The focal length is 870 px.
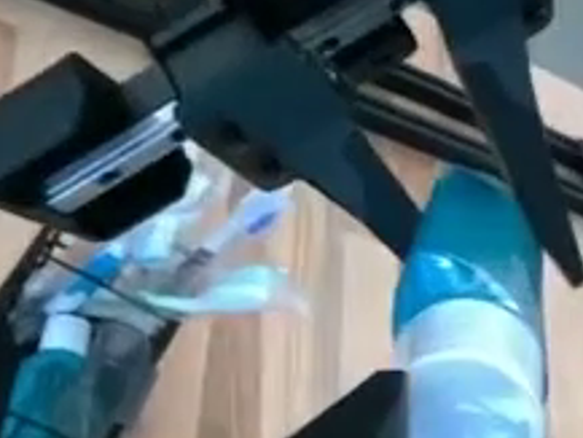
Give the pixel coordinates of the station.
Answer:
(9,431)

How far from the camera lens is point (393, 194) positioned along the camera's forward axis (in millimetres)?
188

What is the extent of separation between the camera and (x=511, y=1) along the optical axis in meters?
0.181

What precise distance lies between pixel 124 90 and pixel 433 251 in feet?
0.323

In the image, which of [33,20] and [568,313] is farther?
[568,313]

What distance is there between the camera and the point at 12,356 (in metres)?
0.466

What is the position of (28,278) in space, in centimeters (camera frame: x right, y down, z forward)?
(-11.9, 2.8, 43.5)

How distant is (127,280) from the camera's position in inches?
16.18

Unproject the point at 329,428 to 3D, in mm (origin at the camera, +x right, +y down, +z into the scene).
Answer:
(4, 21, 87)

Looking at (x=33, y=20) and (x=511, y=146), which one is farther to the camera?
(x=33, y=20)

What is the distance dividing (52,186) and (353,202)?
6.8 centimetres

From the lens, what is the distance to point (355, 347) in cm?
58.1

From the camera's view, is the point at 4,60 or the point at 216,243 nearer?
the point at 216,243

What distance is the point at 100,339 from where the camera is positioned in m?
0.414

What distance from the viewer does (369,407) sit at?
9.2 cm

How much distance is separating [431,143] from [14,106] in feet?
1.782

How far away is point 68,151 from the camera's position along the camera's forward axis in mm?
201

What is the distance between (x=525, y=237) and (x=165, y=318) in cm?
27.8
